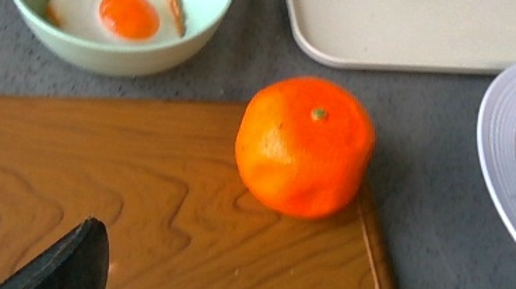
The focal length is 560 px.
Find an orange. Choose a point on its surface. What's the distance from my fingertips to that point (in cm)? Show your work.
Where the fingertips would meet: pixel (326, 239), depth ≈ 10.2 cm
Orange: pixel (304, 143), depth ≈ 26.7 cm
Forward = object depth − fingertip depth = 26.7 − 10.2 = 16.5 cm
Right of the fingertips ≈ 0.4 cm
Down from the fingertips ≈ -1.1 cm
Distance = √(forward² + right² + down²) = √(16.5² + 0.4² + (-1.1)²) = 16.5 cm
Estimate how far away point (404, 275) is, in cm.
31.0
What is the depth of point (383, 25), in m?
0.428
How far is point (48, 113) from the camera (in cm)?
30.8
